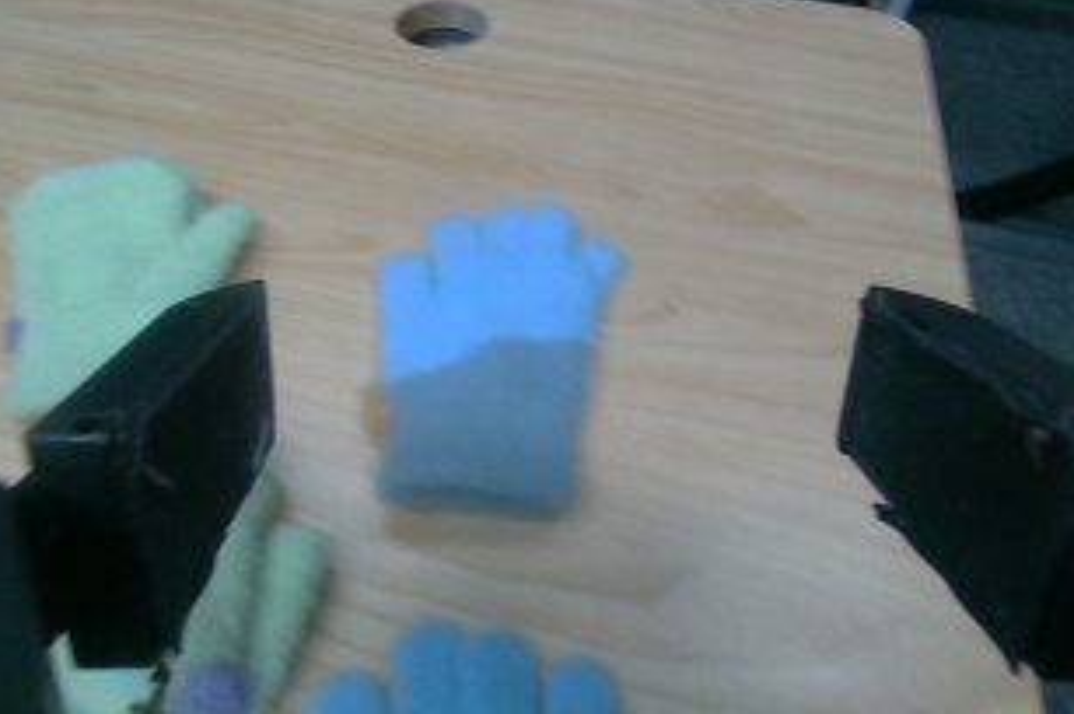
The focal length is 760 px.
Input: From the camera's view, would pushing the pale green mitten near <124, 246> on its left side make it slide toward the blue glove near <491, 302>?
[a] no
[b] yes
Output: [b]
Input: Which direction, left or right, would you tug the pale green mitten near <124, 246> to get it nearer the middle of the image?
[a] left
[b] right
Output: [b]
